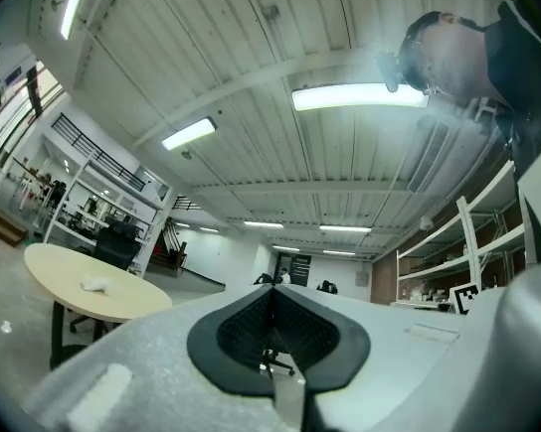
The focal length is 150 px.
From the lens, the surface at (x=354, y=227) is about 11 ft away.
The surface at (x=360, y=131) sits 5 ft from the camera.
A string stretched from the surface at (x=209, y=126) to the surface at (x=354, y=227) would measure 11 ft.
